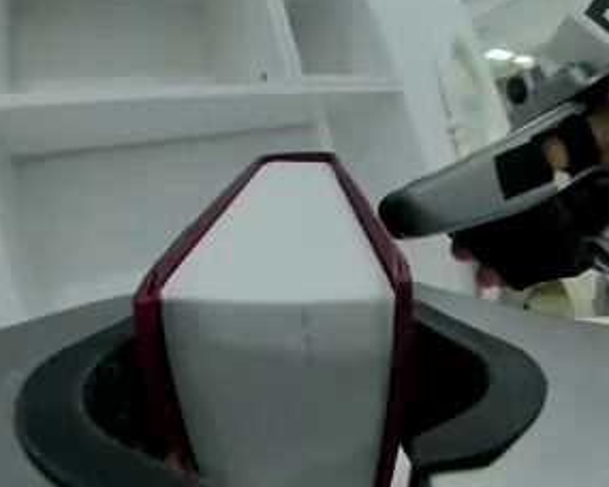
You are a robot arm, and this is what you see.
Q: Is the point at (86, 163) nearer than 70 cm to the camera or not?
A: yes
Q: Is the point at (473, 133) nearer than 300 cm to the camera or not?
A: yes
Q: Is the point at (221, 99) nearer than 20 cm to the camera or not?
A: no
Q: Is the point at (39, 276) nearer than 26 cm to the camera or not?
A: no
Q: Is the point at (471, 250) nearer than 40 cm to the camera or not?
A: yes
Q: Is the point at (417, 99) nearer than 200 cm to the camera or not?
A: yes
